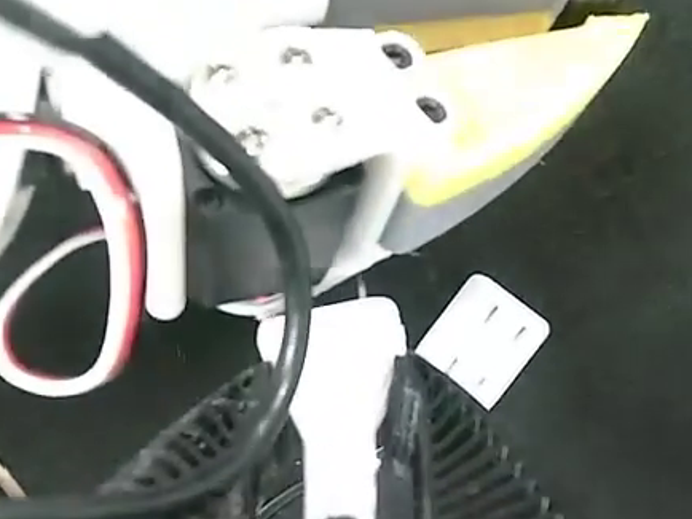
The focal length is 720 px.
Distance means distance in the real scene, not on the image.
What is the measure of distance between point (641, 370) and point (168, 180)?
210mm

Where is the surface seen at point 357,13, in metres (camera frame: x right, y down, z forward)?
(0.003, -0.051, 0.151)

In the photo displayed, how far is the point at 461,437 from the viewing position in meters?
0.107

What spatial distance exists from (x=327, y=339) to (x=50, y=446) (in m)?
0.176

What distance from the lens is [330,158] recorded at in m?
0.109

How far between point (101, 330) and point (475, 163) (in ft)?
0.576

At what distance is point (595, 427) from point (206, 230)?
200mm

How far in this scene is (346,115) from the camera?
0.112 m

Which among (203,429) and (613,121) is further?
(613,121)

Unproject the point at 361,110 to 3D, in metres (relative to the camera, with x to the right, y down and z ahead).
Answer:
(0.002, -0.023, 0.112)

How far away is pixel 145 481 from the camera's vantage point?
0.317ft

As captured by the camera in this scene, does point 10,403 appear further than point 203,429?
Yes

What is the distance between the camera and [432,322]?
0.258 m

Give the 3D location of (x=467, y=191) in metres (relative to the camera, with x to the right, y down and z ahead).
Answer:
(0.021, -0.012, 0.127)

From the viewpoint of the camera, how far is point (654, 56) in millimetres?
249

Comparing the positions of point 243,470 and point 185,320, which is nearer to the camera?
point 243,470

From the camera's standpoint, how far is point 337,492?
11.6 centimetres

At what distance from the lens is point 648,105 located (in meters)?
0.251

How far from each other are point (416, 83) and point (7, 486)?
225 mm

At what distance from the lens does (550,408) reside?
0.861 ft

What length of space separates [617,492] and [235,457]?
0.212 meters
